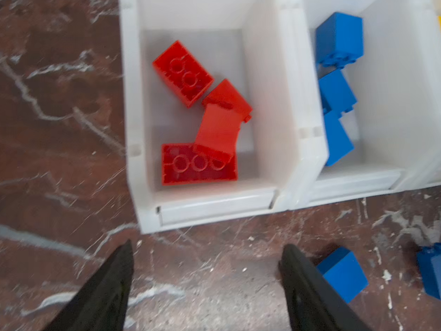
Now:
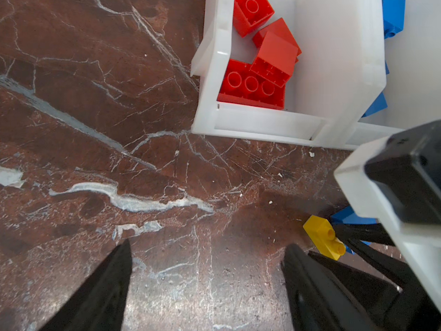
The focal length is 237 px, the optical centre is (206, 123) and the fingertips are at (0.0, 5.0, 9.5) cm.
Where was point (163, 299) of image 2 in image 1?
out of view
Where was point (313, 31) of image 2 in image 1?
[261, 82]
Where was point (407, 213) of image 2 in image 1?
out of view
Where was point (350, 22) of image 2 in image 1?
[282, 89]
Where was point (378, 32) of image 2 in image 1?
[312, 98]
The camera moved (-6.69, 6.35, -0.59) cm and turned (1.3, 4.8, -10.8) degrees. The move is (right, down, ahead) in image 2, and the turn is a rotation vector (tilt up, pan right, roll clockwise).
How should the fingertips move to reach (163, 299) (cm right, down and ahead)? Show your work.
Same point in image 1: out of view, so can't triangulate
Estimated depth ≈ 18.3 cm
Right of the camera ≈ -3.3 cm
Down from the camera ≈ 12.8 cm
Offset = (right, down, depth) − fingertips = (-3.3, 12.8, 18.3) − (0.0, 5.0, 9.5) = (-3.3, 7.8, 8.8) cm
Between the fingers? no
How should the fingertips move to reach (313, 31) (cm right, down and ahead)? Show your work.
Same point in image 1: (261, 82)
Lens distortion: small
Corrected for the turn = (261, 82) rotated by (-1.3, -4.8, 10.8) degrees = (246, 97)
Parallax in x = 246 − 313 = -67 px
Pixels from centre = 246 − 206 = 40 px
Depth = (focal length × move right − pixels from centre × move ahead) / parallax = (237 × (-6.69) − 40 × (-0.59)) / (-67) = (-1585.53 − (-23.6)) / (-67) = -1561.93 / (-67) = 23.3 cm
Right of the camera ≈ 10.6 cm
Down from the camera ≈ -8.5 cm
Offset = (right, down, depth) − fingertips = (10.6, -8.5, 23.3) − (0.0, 5.0, 9.5) = (10.6, -13.5, 13.8) cm
Between the fingers? no
